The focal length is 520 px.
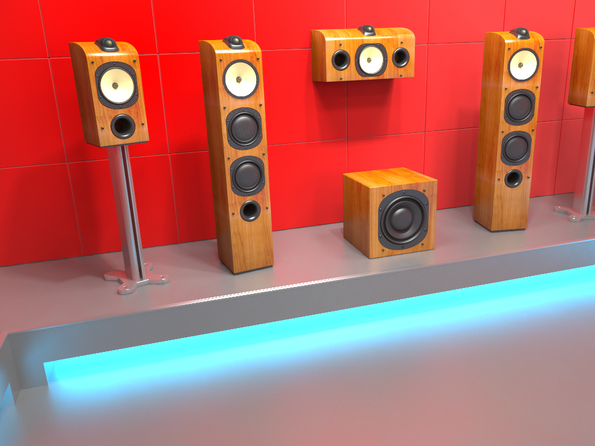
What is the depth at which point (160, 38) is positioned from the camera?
2.54 meters

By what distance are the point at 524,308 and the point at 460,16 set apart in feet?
5.48

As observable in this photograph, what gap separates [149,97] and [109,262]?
2.83 ft

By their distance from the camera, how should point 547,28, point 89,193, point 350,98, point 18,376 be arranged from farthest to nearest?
point 547,28
point 350,98
point 89,193
point 18,376

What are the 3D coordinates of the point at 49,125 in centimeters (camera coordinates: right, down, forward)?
(-121, -48, 251)

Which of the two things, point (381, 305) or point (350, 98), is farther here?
point (350, 98)

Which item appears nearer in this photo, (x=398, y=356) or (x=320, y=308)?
(x=398, y=356)

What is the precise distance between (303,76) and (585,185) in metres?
1.72

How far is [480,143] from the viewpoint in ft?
9.37

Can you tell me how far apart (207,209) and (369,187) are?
947mm

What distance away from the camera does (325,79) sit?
8.56 ft

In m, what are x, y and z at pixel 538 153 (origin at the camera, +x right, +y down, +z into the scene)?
(1.58, -0.46, 3.37)

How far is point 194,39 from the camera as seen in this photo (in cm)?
259

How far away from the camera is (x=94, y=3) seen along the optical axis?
2419mm

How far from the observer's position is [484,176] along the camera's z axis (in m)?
2.84

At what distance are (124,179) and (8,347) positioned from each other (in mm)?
782

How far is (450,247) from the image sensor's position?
2.63 metres

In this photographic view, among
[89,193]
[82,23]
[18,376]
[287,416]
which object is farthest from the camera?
[89,193]

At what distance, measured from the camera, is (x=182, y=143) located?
107 inches

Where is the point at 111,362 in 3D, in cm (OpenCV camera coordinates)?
(-79, 59, 219)

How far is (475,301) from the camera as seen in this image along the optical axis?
2592 mm

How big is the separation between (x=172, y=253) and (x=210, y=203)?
13.7 inches

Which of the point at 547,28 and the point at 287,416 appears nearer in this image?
the point at 287,416
